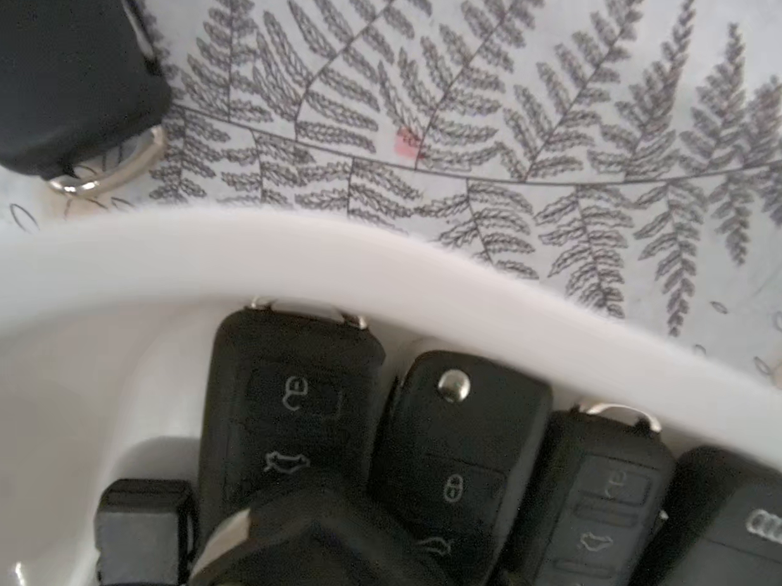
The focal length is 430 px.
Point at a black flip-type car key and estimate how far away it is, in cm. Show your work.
Position in the image: (292, 393)
Edge pixels: (203, 418), (374, 434)
Size in the image = √((374 - 203)² + (434 - 418)²) = 172 px
Real size ≈ 3.2 cm
Depth = focal length · real size / size in the image = 430 · 3.2 / 172 = 8.0 cm
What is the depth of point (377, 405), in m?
0.085
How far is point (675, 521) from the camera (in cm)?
9.9
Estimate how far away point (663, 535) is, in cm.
10.0
